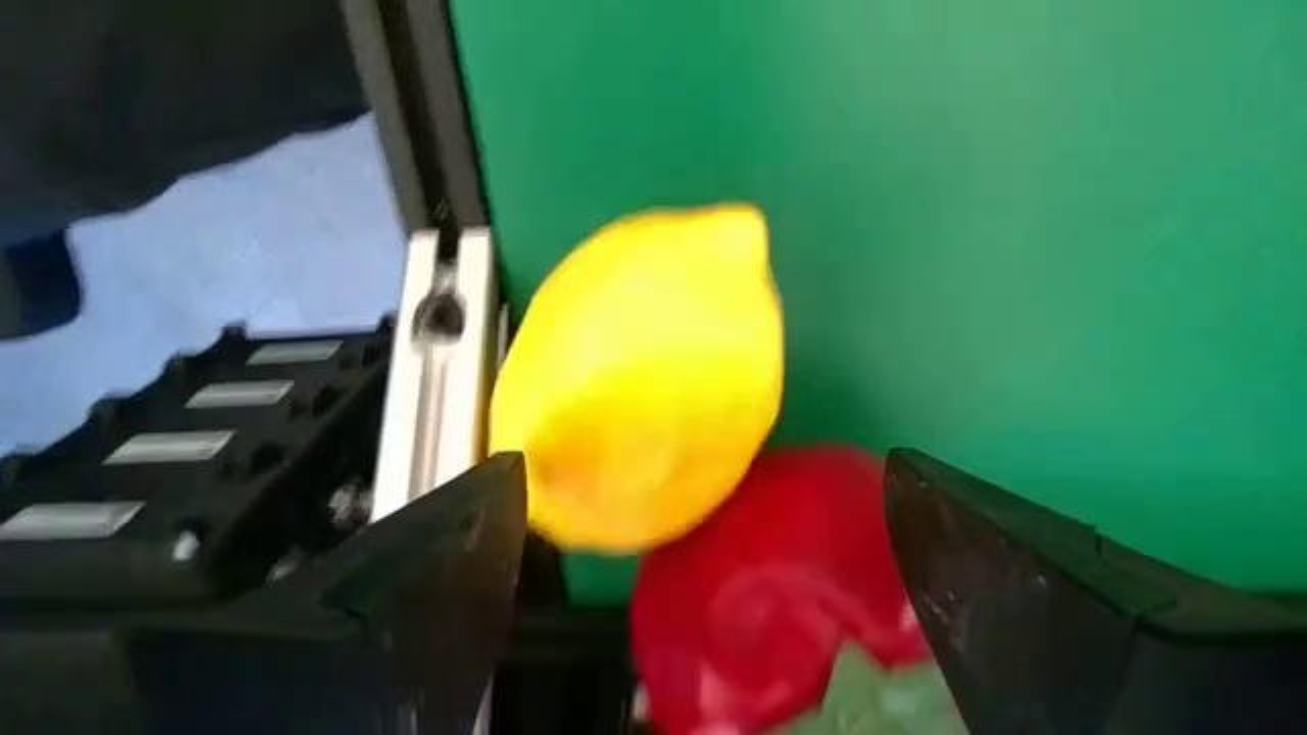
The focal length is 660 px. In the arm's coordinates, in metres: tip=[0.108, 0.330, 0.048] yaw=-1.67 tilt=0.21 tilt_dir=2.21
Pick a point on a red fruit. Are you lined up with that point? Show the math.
Red fruit: pixel (772, 584)
Where the gripper would land: (717, 459)
Gap right in the picture ≈ 0.011 m
Gap up in the picture ≈ -0.021 m
Picture right, in the arm's axes = (cos(yaw), sin(yaw)) = (cos(-1.67), sin(-1.67)) = (-0.099, -0.995)
Picture up, in the arm's axes = (-sin(yaw), cos(yaw)) = (0.995, -0.099)
Move = gap right × picture right + gap up × picture up = 0.011 × (-0.099, -0.995) + (-0.021) × (0.995, -0.099) = (-0.022, -0.009) m
New position = tip + move = (0.108, 0.330) + (-0.022, -0.009) = (0.086, 0.321) m
Length of the move = √((-0.022)² + (-0.009)²) = 0.024 m
Lined up (within 0.02 m)? 0.024 ≥ 0.02, so no
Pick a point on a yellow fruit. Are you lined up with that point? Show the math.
Yellow fruit: pixel (638, 386)
Where the gripper would land: (717, 459)
Gap right in the picture ≈ -0.014 m
Gap up in the picture ≈ 0.015 m
Picture right, in the arm's axes = (cos(yaw), sin(yaw)) = (cos(-1.67), sin(-1.67)) = (-0.099, -0.995)
Picture up, in the arm's axes = (-sin(yaw), cos(yaw)) = (0.995, -0.099)
Move = gap right × picture right + gap up × picture up = -0.014 × (-0.099, -0.995) + 0.015 × (0.995, -0.099) = (0.016, 0.012) m
New position = tip + move = (0.108, 0.330) + (0.016, 0.012) = (0.124, 0.342) m
Length of the move = √(0.016² + 0.012²) = 0.02000 m
Lined up (within 0.02 m)? 0.02000 ≥ 0.02, so no
